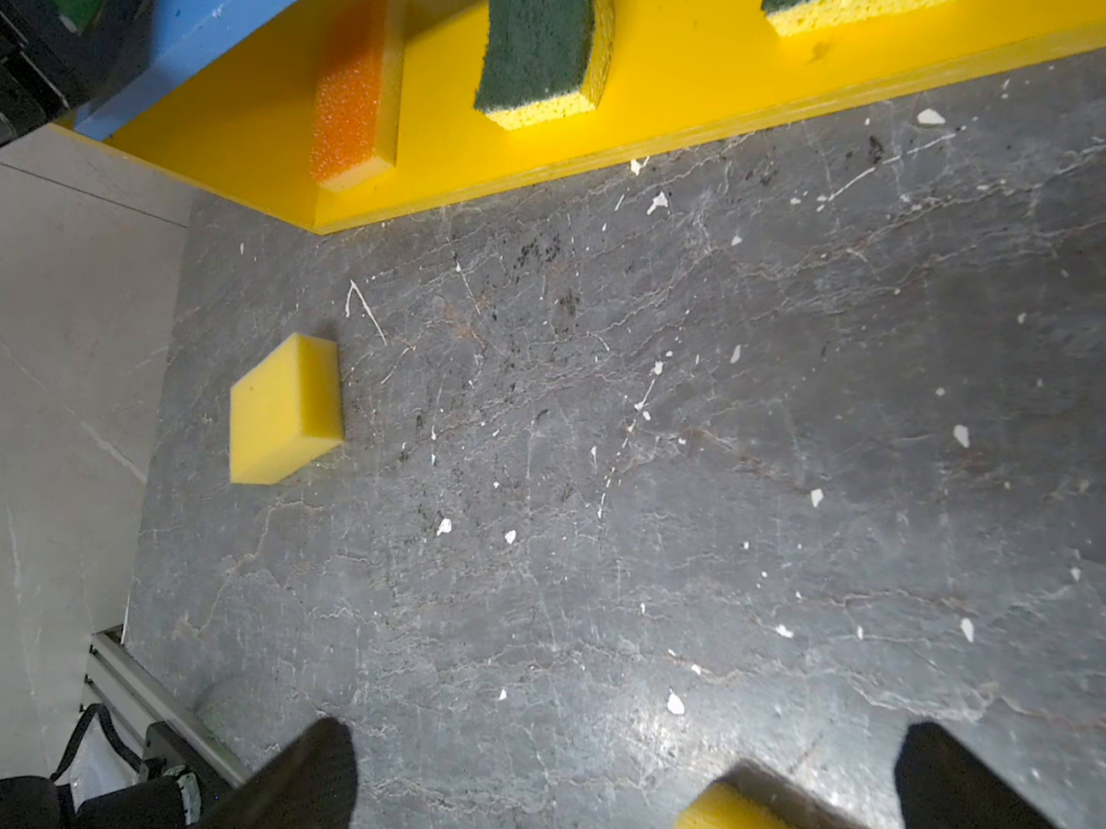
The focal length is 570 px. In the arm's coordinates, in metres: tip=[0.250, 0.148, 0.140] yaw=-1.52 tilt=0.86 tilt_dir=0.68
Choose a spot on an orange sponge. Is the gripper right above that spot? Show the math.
Orange sponge: pixel (359, 81)
Spot straight below the gripper: (833, 633)
Offset right in the image ≈ -0.265 m
Offset up in the image ≈ 0.305 m
Image right, in the arm's axes = (cos(yaw), sin(yaw)) = (cos(-1.52), sin(-1.52)) = (0.051, -0.999)
Image up, in the arm's axes = (-sin(yaw), cos(yaw)) = (0.999, 0.051)
Move = offset right × image right + offset up × image up = -0.265 × (0.051, -0.999) + 0.305 × (0.999, 0.051) = (0.291, 0.280) m
New position = tip + move = (0.250, 0.148) + (0.291, 0.280) = (0.541, 0.428) m
Distance to move = √(0.291² + 0.280²) = 0.404 m
Lined up (within 0.02 m)? 0.404 ≥ 0.02, so no
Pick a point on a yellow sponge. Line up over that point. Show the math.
Yellow sponge: pixel (285, 398)
Spot straight below the gripper: (833, 633)
Offset right in the image ≈ -0.337 m
Offset up in the image ≈ 0.119 m
Image right, in the arm's axes = (cos(yaw), sin(yaw)) = (cos(-1.52), sin(-1.52)) = (0.051, -0.999)
Image up, in the arm's axes = (-sin(yaw), cos(yaw)) = (0.999, 0.051)
Move = offset right × image right + offset up × image up = -0.337 × (0.051, -0.999) + 0.119 × (0.999, 0.051) = (0.102, 0.343) m
New position = tip + move = (0.250, 0.148) + (0.102, 0.343) = (0.352, 0.491) m
Distance to move = √(0.102² + 0.343²) = 0.358 m
Lined up before the move (within 0.02 m)? 0.358 ≥ 0.02, so no
